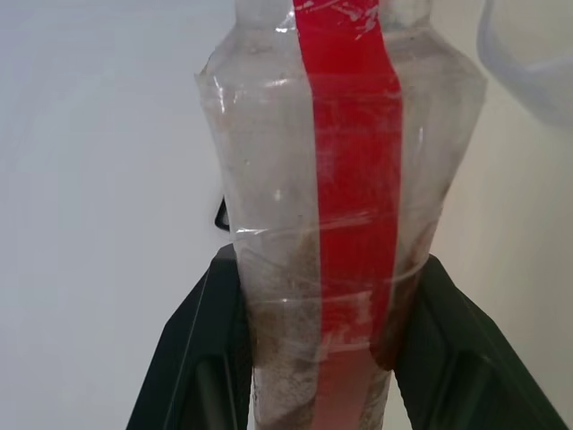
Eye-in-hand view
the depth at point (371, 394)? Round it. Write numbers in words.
eight centimetres
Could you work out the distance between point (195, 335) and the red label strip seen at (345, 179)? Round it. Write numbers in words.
four centimetres
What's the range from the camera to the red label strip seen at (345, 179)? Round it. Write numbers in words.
six centimetres
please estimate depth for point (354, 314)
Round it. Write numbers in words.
seven centimetres
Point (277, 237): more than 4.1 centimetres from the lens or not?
yes
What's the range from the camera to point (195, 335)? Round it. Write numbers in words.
six centimetres
